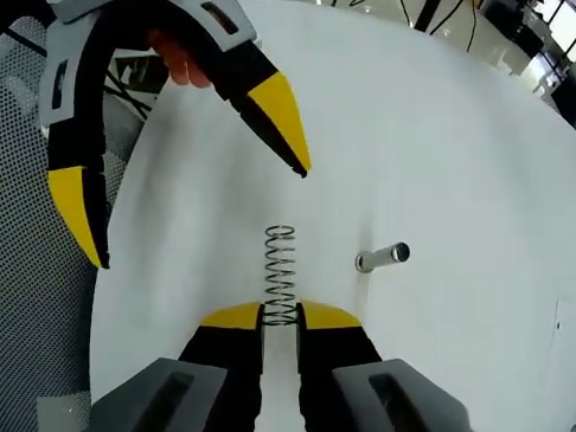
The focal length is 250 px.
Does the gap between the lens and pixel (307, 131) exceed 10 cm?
Yes
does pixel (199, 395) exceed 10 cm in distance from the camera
No
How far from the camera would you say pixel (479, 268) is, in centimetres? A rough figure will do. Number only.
20
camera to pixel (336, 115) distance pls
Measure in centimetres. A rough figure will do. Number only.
23
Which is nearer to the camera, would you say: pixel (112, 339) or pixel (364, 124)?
pixel (112, 339)
